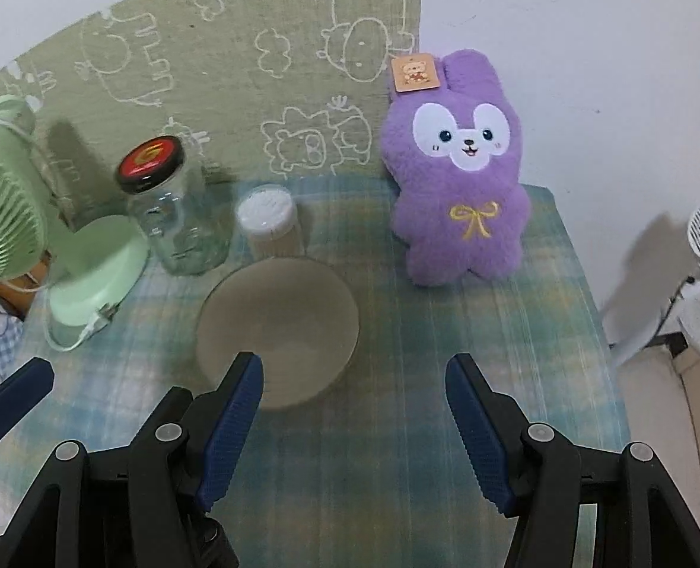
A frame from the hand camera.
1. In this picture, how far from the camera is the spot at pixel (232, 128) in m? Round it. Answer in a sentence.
The spot at pixel (232, 128) sits about 0.38m away.
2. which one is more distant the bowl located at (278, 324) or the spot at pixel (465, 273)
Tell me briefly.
The spot at pixel (465, 273), by depth.
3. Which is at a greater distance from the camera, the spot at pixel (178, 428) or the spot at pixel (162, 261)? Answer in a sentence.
The spot at pixel (162, 261) sits farther back.
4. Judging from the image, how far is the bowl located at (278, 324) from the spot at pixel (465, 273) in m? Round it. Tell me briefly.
Estimated: 0.19m.
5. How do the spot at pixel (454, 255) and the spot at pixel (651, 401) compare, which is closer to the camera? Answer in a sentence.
The spot at pixel (454, 255) is closer.
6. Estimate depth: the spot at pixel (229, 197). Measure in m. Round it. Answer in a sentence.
I'd say 0.44m.
